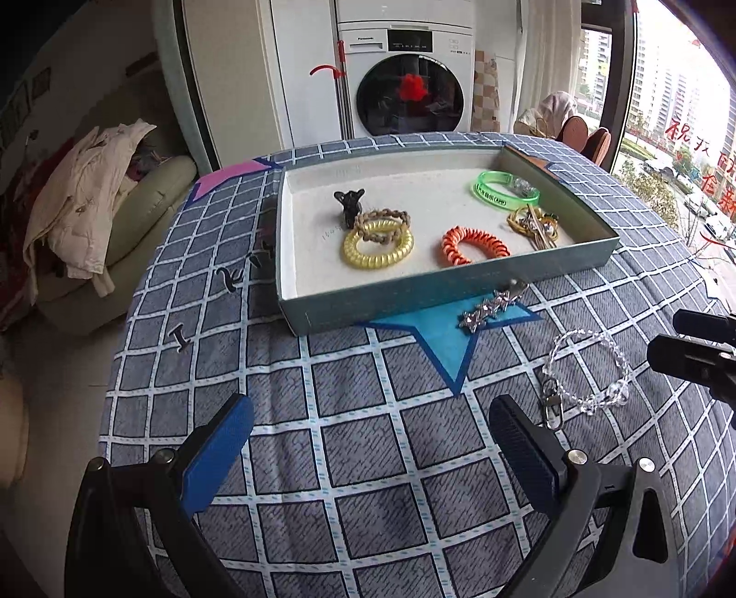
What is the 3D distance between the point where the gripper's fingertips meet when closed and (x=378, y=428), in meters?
0.026

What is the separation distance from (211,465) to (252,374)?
97 mm

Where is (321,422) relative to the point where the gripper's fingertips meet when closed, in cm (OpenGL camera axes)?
(-2.7, -2.3, -1.3)

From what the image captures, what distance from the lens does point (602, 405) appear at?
0.423ft

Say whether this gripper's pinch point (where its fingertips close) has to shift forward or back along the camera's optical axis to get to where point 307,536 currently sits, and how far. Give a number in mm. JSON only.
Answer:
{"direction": "back", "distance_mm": 26}

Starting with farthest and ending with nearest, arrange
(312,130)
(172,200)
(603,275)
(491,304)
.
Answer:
(312,130), (172,200), (603,275), (491,304)

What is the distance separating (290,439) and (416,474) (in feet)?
0.221

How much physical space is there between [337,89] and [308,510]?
44.76 inches

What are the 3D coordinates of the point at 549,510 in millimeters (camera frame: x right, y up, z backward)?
(49, -54, -53)

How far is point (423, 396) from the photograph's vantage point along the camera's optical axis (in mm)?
149

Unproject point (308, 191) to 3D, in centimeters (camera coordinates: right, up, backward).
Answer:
(-7.2, 14.2, -29.8)

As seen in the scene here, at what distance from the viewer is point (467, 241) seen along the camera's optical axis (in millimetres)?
220

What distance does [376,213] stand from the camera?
9.45 inches

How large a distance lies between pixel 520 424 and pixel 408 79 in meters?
1.334

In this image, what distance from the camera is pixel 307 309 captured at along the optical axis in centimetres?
15.9

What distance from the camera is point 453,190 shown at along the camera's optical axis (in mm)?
280

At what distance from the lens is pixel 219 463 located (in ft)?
0.239

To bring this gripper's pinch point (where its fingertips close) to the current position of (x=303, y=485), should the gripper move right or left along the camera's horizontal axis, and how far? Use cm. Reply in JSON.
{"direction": "left", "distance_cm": 3.4}

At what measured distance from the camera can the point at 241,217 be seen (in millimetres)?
284

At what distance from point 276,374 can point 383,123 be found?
4.174ft

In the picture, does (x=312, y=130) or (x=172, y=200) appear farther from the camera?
(x=312, y=130)

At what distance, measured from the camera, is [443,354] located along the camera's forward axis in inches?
6.46

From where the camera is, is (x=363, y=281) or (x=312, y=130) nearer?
(x=363, y=281)

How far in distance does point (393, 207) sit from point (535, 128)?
1.006m

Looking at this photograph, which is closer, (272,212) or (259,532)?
(259,532)

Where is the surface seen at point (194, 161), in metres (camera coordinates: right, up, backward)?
(-0.692, 0.603, -0.835)

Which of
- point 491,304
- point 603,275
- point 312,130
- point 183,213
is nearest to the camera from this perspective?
point 491,304
